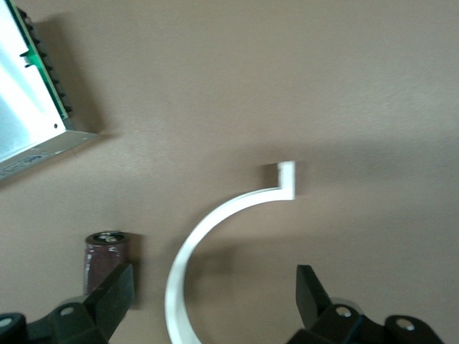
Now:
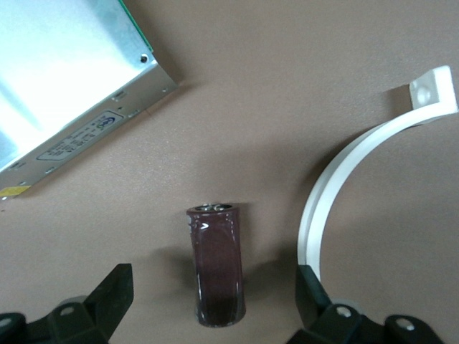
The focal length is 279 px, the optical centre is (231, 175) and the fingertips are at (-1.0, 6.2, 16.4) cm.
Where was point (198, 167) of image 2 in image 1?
[107, 201]
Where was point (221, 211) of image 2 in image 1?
[112, 242]
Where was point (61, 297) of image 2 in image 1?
out of view
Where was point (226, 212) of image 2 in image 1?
[115, 245]
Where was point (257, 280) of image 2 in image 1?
[140, 293]
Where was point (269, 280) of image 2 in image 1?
[147, 295]
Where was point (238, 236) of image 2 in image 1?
[126, 259]
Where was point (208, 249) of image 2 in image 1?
[95, 271]
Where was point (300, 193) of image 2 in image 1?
[182, 232]
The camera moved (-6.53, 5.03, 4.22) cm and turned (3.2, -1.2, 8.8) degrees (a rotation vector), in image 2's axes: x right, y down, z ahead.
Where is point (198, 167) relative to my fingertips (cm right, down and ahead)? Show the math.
In image 1: (107, 201)
Lens distortion: small
Corrected for the turn = (107, 201) rotated by (-3.2, 1.2, -8.8) degrees = (119, 235)
Parallax in x = 119 - 198 = -79 px
Pixels from centre = 119 - 231 = -112 px
Depth = (focal length · move right - pixels from centre · move ahead) / parallax = (279 · (-6.53) - (-112) · 4.22) / (-79) = (-1821.87 - (-472.64)) / (-79) = -1349.23 / (-79) = 17.1 cm
Right of the camera = (x - centre x) · depth / focal length = (198 - 231) · 17.1 / 279 = -2.0 cm
Down from the camera = (y - centre y) · depth / focal length = (167 - 175) · 17.1 / 279 = -0.5 cm
Offset = (right, down, depth) - fingertips = (-2.0, -0.5, 17.1) - (-1.0, 6.2, 16.4) = (-1.0, -6.7, 0.7) cm
Between the fingers? no
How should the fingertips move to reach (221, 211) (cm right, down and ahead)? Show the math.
In image 1: (112, 242)
Lens distortion: small
Corrected for the turn = (112, 242) rotated by (-3.2, 1.2, -8.8) degrees = (130, 275)
Parallax in x = 130 - 221 = -91 px
Pixels from centre = 130 - 231 = -101 px
Depth = (focal length · move right - pixels from centre · move ahead) / parallax = (279 · (-6.53) - (-101) · 4.22) / (-91) = (-1821.87 - (-426.22)) / (-91) = -1395.65 / (-91) = 15.3 cm
Right of the camera = (x - centre x) · depth / focal length = (221 - 231) · 15.3 / 279 = -0.5 cm
Down from the camera = (y - centre y) · depth / focal length = (211 - 175) · 15.3 / 279 = 2.0 cm
Offset = (right, down, depth) - fingertips = (-0.5, 2.0, 15.3) - (-1.0, 6.2, 16.4) = (0.5, -4.2, -1.1) cm
Between the fingers? no
